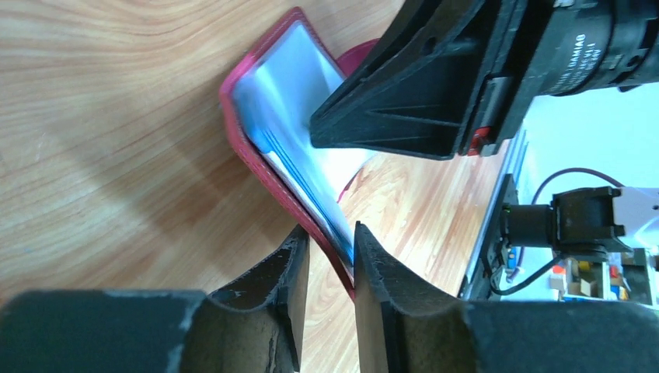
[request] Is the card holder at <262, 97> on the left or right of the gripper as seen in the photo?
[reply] Left.
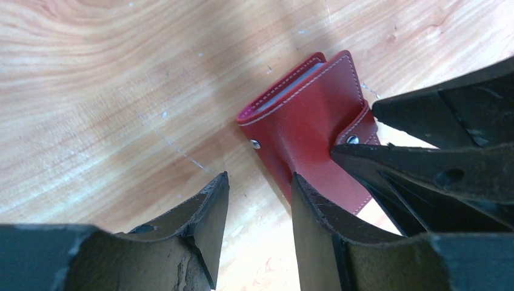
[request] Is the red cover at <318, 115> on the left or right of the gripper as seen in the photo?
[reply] Right.
